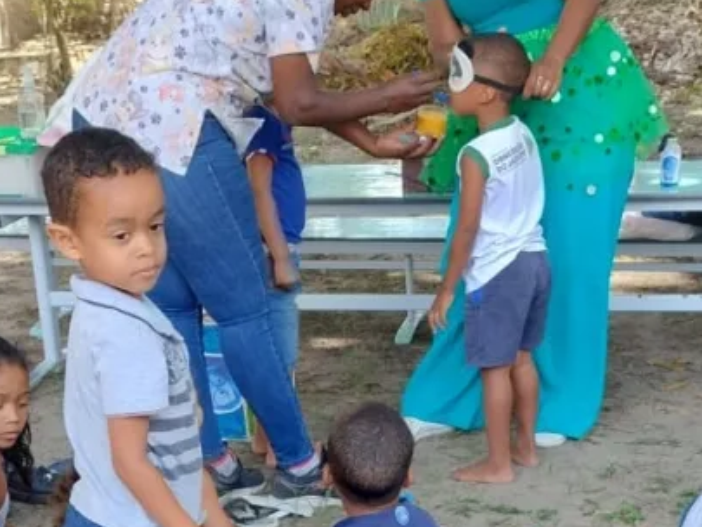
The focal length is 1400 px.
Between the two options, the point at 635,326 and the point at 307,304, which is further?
the point at 635,326

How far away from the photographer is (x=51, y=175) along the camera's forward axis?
97.8 inches

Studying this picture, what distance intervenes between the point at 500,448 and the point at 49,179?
2049mm

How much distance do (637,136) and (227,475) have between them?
5.34 feet

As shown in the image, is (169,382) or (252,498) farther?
(252,498)

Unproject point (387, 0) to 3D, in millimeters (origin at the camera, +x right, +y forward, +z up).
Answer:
(295, 11452, 2091)

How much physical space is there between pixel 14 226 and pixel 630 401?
2365mm

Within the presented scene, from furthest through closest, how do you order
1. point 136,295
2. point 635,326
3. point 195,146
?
1. point 635,326
2. point 195,146
3. point 136,295

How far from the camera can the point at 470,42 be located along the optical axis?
406 centimetres

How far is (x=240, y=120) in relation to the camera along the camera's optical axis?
146 inches

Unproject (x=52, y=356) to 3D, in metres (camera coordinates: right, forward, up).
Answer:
(-1.11, 5.24, -0.35)

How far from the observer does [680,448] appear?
427 cm

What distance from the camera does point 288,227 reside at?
14.1ft

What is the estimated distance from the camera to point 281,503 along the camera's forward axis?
4.00 meters

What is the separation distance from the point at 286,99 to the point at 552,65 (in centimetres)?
93

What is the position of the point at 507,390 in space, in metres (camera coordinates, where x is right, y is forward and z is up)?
(0.46, 4.14, -0.38)

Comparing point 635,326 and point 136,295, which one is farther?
point 635,326

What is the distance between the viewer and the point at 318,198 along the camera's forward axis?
4904 mm

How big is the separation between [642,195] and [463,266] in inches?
28.4

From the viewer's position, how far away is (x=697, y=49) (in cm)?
1018

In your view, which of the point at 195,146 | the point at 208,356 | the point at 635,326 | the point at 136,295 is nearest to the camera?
the point at 136,295

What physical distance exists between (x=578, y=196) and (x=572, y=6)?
57 cm

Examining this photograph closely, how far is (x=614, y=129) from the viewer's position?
169 inches
